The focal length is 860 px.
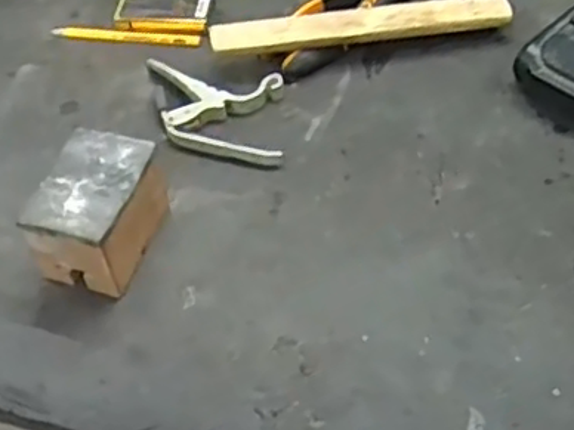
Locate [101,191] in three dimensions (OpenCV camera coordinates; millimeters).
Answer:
(-99, -13, 456)

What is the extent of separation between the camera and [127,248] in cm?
47.1

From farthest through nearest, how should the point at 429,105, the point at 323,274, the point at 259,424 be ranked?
the point at 429,105 → the point at 323,274 → the point at 259,424

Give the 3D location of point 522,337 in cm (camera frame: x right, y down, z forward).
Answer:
(12.2, 6.3, 45.4)

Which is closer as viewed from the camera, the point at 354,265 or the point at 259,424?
the point at 259,424

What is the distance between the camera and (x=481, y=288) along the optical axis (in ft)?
1.56

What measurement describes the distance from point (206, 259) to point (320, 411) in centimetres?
11.4

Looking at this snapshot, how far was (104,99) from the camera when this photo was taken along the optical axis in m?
0.58

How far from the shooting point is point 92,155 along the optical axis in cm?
47.1

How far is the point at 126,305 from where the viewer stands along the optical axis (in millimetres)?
475

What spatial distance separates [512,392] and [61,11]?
1.386 feet

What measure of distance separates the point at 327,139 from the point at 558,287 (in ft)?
0.54

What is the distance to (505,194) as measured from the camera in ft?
1.68

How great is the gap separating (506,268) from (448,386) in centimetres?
8.0

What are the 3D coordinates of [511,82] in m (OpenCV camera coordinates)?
(0.147, -0.087, 0.570)

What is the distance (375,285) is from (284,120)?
138 millimetres

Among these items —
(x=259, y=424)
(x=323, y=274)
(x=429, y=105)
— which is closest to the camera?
(x=259, y=424)

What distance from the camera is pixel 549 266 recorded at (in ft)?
1.57

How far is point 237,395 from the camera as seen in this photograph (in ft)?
1.44

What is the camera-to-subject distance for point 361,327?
46.0cm

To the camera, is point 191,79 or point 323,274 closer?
point 323,274

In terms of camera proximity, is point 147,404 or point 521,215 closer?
point 147,404

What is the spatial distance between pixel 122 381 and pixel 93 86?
23.0 cm
